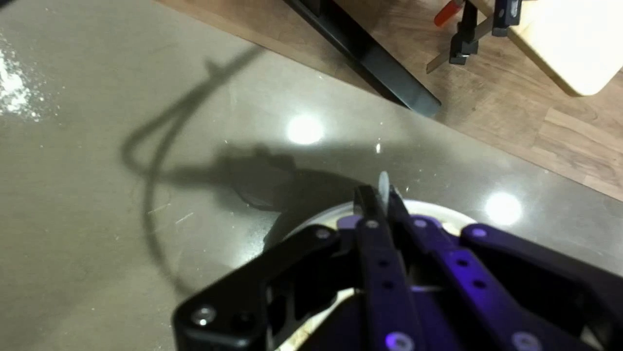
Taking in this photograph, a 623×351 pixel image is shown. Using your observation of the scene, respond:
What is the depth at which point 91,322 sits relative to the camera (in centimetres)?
24.4

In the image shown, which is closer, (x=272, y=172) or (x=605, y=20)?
(x=272, y=172)

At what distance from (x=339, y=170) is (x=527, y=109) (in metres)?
1.19

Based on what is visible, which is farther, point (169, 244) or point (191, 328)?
point (169, 244)

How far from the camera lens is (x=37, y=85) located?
0.23m

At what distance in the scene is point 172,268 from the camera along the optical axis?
24.4 centimetres

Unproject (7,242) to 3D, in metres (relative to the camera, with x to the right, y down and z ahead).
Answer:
(-0.204, 0.044, 0.239)

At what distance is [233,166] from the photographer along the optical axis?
24.1cm

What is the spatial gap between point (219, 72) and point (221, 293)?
18.0 cm

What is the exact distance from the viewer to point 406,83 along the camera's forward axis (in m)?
1.09

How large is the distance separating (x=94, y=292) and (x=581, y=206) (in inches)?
13.42

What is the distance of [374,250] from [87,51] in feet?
0.77

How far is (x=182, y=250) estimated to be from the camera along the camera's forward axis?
243 millimetres

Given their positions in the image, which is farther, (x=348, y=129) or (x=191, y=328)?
(x=348, y=129)

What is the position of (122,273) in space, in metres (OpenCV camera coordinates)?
(-0.130, 0.066, 0.243)

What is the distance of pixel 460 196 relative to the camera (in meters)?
0.25

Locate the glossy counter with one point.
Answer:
[88,195]

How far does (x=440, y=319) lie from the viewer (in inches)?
3.38
